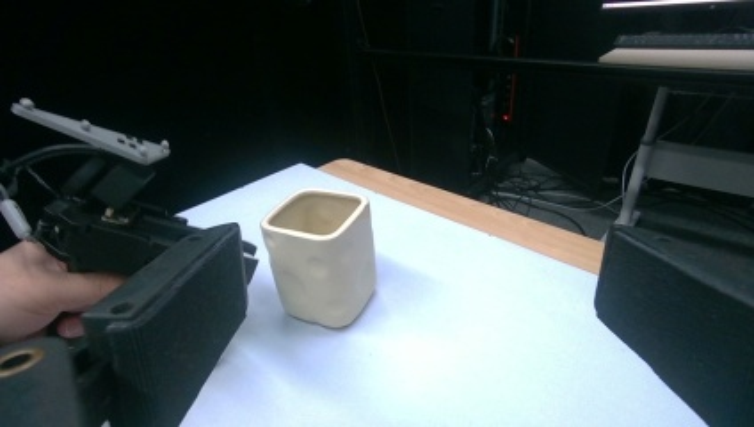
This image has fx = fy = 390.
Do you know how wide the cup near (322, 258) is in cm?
9.8
